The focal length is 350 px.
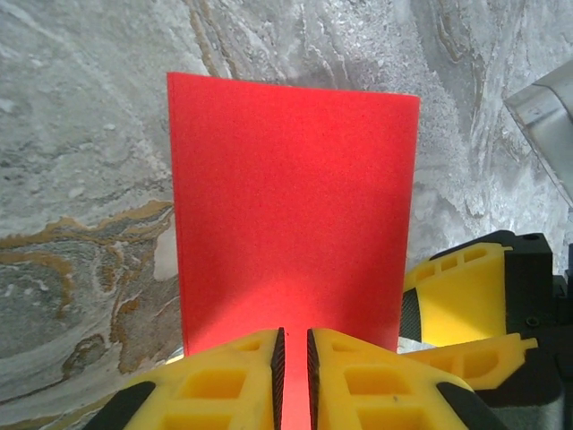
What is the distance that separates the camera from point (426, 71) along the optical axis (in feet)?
0.537

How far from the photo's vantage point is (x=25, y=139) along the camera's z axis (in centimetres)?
6.5

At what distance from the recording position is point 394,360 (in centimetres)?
7.2

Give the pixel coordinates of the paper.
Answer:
(295, 215)

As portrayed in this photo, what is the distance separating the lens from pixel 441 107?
179mm

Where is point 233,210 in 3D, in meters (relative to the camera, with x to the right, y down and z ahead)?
(-0.016, -0.001, 0.095)

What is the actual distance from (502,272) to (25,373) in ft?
0.521

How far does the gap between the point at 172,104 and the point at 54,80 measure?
0.93 inches

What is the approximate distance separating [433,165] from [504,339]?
103 mm

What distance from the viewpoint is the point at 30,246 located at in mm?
68

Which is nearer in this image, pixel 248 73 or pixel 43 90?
pixel 43 90

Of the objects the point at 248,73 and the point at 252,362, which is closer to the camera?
the point at 252,362

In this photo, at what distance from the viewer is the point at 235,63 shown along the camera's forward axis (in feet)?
0.306

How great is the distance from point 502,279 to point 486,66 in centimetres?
14.0

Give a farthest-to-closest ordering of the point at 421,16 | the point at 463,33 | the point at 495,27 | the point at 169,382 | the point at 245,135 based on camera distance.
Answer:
the point at 495,27 > the point at 463,33 > the point at 421,16 > the point at 245,135 > the point at 169,382

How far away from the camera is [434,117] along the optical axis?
0.176 meters

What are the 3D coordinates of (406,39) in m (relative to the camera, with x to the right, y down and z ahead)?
(0.049, -0.074, 0.148)

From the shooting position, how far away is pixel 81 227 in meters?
0.074
